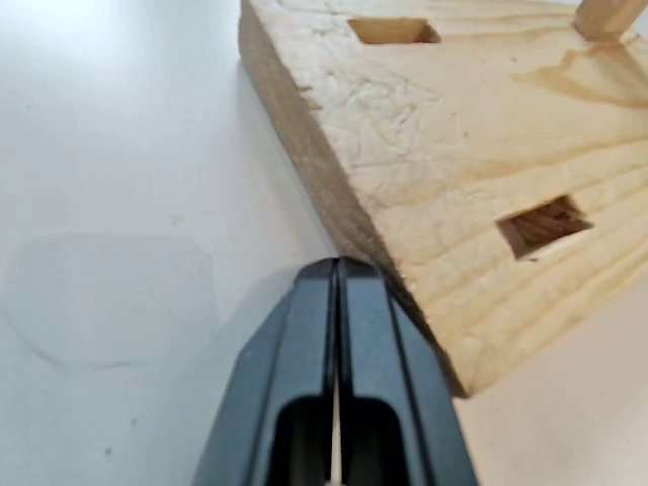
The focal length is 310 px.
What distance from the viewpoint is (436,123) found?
3.97 inches

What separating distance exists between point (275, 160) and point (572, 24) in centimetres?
17.3

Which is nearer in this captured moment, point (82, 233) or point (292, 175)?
point (82, 233)

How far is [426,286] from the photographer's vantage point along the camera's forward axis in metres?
0.080

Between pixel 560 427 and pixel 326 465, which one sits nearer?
pixel 326 465

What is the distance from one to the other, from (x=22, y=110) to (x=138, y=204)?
0.051 meters

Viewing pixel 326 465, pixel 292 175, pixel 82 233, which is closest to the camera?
pixel 326 465

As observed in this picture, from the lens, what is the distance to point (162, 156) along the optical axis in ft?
0.341

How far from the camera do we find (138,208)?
95mm

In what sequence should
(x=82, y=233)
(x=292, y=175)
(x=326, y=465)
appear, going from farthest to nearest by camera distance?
(x=292, y=175) > (x=82, y=233) > (x=326, y=465)

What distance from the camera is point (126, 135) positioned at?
0.341 ft

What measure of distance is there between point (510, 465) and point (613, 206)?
96 millimetres

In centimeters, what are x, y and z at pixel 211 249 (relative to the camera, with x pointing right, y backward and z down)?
(-3.7, -9.6, -0.2)

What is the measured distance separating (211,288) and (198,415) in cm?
3.4

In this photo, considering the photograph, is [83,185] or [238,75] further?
[238,75]

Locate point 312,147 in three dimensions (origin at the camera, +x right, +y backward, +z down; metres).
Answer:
(-0.005, -0.097, -0.035)

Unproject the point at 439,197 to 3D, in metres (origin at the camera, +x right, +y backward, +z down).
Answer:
(0.033, -0.091, -0.018)

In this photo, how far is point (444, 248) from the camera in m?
0.085

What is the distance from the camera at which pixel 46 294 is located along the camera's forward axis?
0.080 m

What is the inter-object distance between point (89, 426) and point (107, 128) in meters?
0.091

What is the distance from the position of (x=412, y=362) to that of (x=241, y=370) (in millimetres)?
34

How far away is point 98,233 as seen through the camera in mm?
89

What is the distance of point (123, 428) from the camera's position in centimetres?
7.4
